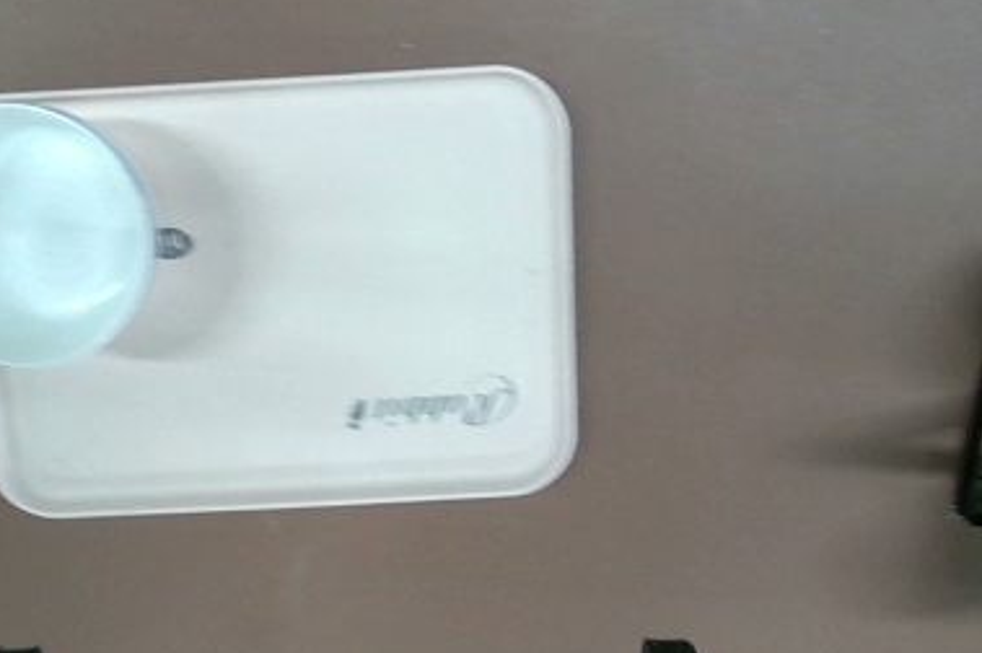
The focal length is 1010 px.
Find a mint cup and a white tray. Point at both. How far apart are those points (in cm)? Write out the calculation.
Mint cup: at (16, 213), depth ≈ 49.2 cm
White tray: at (361, 343), depth ≈ 51.9 cm
Offset in the image plane ≈ 18.0 cm
Depth offset = 51.9 − 49.2 = 2.7 cm
Total distance = √(offset in the image plane² + depth offset²) = √(18.0² + 2.7²) = 18.2 cm
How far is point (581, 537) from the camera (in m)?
0.54
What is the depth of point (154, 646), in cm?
55.7
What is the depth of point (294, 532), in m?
0.54
